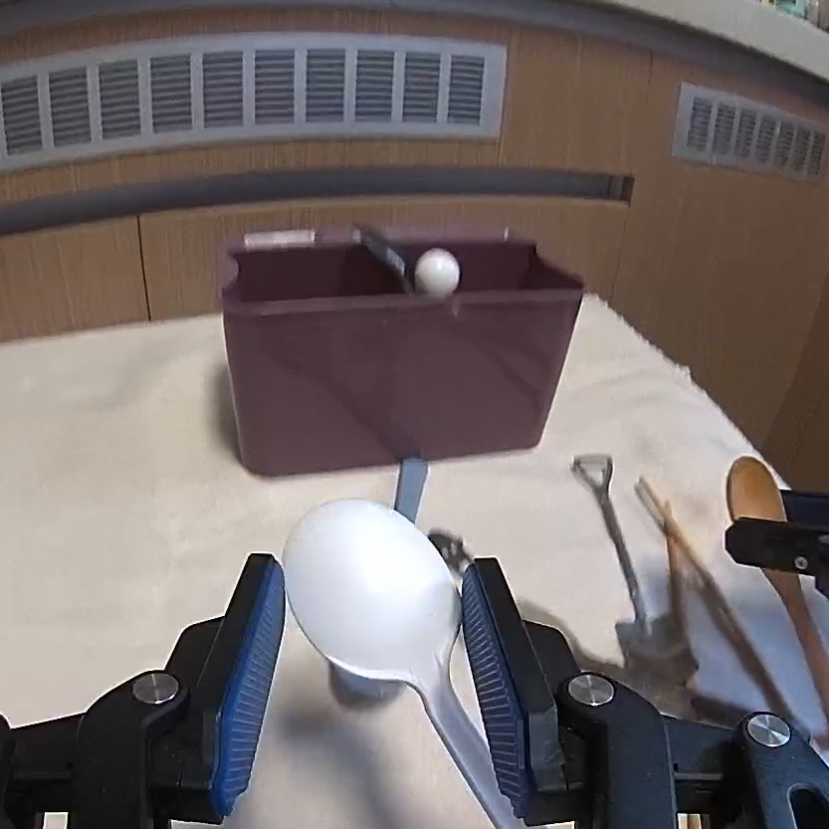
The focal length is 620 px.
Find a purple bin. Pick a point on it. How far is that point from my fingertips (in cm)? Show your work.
Where the fingertips would meet: at (367, 569), depth ≈ 13.1 cm
Purple bin: at (398, 374), depth ≈ 30.0 cm
Forward = object depth - fingertip depth = 30.0 - 13.1 = 16.9 cm
Right of the fingertips ≈ 1.5 cm
Down from the fingertips ≈ -5.2 cm
Total distance = √(forward² + right² + down²) = √(16.9² + 1.5² + (-5.2)²) = 17.7 cm
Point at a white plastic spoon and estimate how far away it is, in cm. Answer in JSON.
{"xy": [368, 613], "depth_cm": 12.0}
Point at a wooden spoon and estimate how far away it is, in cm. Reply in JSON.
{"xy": [756, 494], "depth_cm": 21.7}
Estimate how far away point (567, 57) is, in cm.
43.0
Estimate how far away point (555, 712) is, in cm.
7.0
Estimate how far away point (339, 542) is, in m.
0.125
